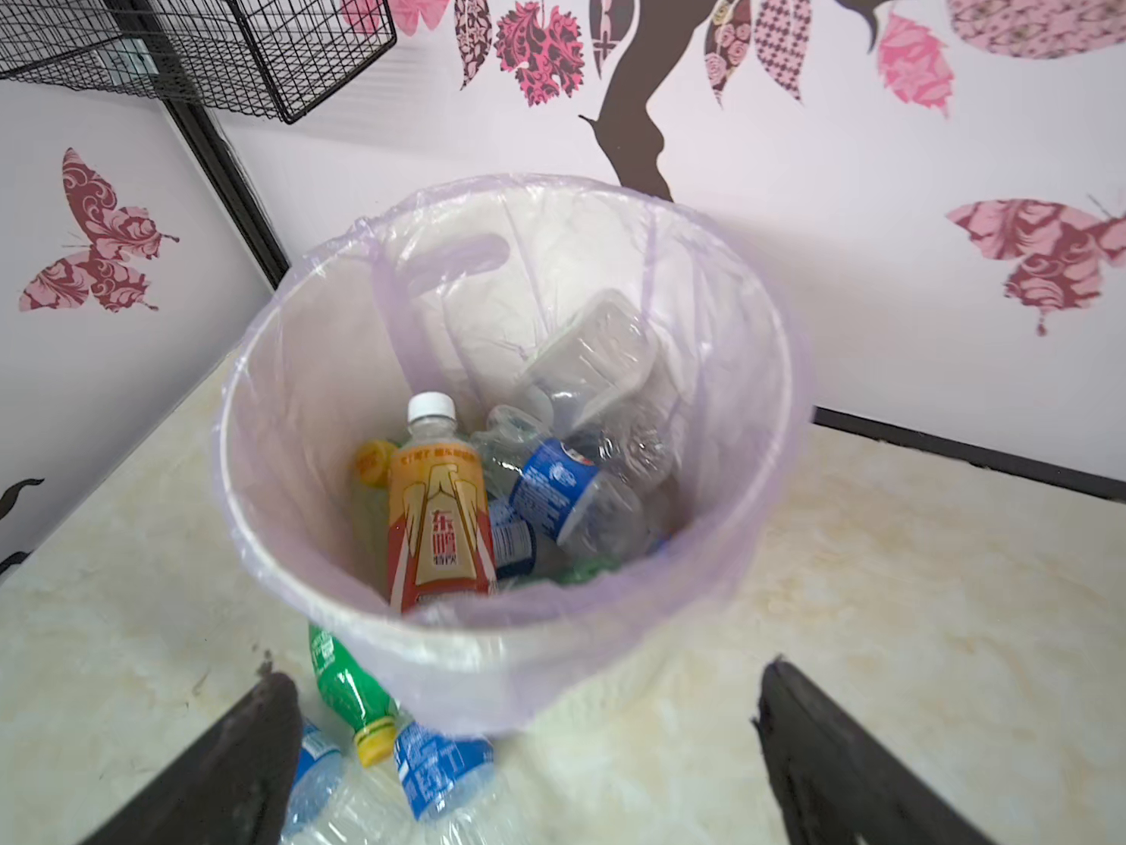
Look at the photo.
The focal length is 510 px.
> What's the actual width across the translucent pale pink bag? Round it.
10 in
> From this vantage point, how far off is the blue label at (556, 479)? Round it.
13 in
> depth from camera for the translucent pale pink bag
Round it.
14 in
